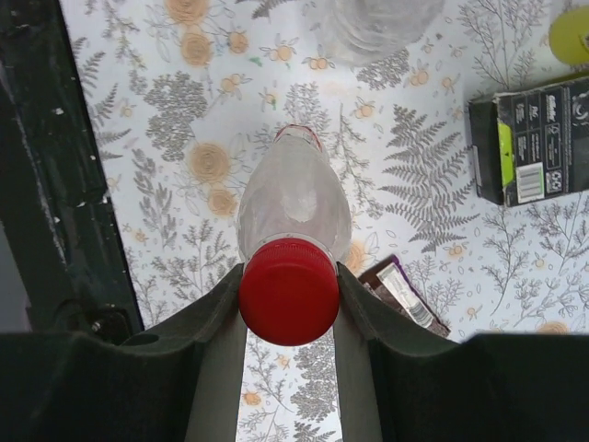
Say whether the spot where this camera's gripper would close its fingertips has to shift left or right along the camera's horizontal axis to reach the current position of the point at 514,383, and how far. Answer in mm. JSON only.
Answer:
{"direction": "right", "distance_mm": 21}

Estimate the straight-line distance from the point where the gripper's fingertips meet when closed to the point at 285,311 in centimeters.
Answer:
3.3

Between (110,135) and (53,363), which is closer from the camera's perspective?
(53,363)

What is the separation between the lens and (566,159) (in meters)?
0.309

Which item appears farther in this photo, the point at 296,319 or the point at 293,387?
the point at 293,387

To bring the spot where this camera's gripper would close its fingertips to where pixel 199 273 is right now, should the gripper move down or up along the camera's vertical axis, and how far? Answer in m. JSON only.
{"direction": "down", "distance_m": 0.035}

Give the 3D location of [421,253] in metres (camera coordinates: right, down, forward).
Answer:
(0.137, 0.031, 0.390)

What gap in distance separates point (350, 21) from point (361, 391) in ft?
1.094

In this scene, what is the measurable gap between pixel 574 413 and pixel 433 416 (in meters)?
0.023

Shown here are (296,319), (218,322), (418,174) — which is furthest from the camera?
(418,174)

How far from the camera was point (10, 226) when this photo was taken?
383mm

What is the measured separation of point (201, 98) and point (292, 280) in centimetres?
28.5

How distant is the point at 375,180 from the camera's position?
1.208ft

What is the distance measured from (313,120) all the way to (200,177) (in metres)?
0.127

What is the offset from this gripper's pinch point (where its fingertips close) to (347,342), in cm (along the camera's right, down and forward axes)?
(1.6, 1.4, -4.7)

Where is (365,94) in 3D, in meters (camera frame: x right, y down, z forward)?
(0.068, -0.125, 0.345)

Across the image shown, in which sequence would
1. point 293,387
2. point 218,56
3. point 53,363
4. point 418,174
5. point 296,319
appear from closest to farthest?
point 53,363
point 296,319
point 218,56
point 418,174
point 293,387

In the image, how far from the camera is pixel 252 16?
0.327m

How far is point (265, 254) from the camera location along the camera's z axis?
4.74 inches

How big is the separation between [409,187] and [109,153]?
306 millimetres

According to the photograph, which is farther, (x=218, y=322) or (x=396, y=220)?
(x=396, y=220)

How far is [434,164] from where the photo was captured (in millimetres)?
363

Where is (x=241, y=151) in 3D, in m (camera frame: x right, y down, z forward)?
(-0.053, -0.073, 0.361)

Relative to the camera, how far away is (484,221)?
14.94 inches

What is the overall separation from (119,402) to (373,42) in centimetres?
35.7

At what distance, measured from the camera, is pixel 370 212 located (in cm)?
37.8

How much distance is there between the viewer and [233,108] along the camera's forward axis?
0.349 meters
